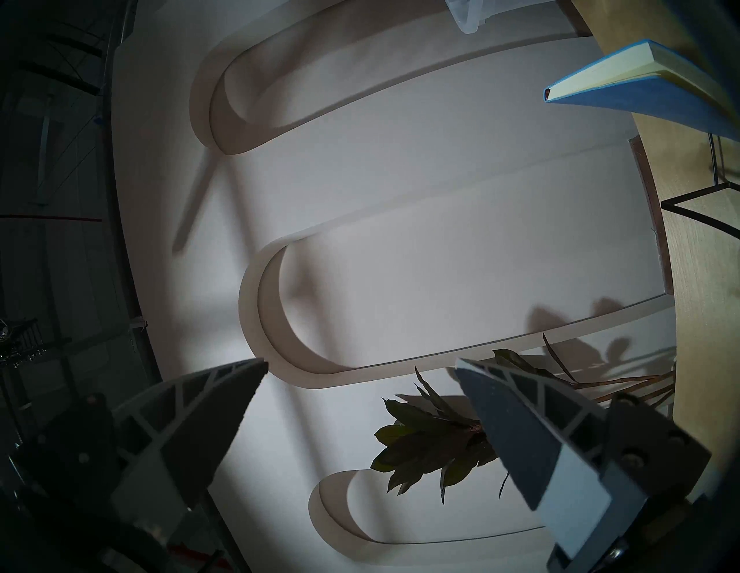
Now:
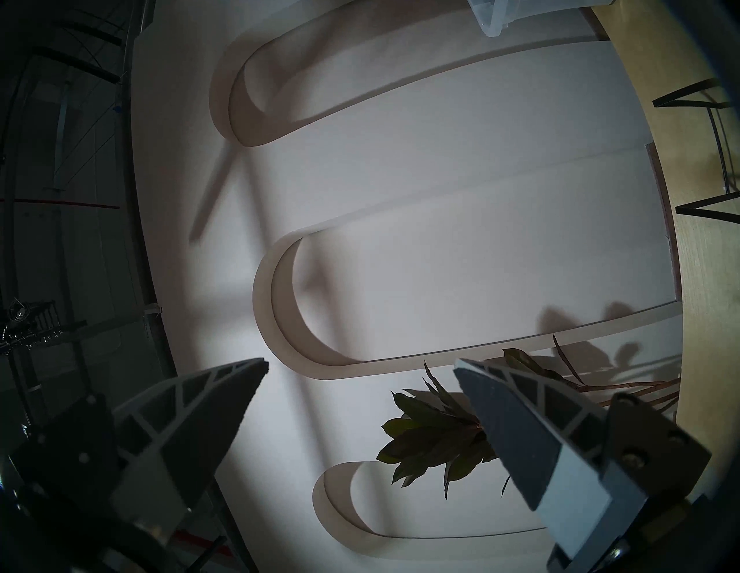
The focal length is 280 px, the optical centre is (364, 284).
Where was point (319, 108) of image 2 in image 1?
[301, 113]
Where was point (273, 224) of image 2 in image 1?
[257, 233]
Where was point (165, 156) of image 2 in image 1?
[146, 167]
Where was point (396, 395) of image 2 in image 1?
[387, 402]
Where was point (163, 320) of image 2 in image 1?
[149, 334]
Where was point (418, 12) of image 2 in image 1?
[397, 15]
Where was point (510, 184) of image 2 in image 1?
[494, 185]
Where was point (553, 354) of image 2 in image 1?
[543, 352]
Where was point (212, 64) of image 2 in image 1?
[191, 73]
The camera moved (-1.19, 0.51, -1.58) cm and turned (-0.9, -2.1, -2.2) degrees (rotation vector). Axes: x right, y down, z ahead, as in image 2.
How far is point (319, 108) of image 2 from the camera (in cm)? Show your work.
Same point in image 1: (301, 113)
Lens distortion: too large to triangulate
Depth by eye: about 152.0 cm
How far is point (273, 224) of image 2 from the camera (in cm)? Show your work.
Same point in image 1: (257, 233)
Lens distortion: small
Corrected for the turn = (257, 233) rotated by (0.9, 2.1, 2.2) degrees = (270, 225)
Disparity in x = 270 - 273 = -3 px, too small to triangulate
Depth by eye: about 145.8 cm
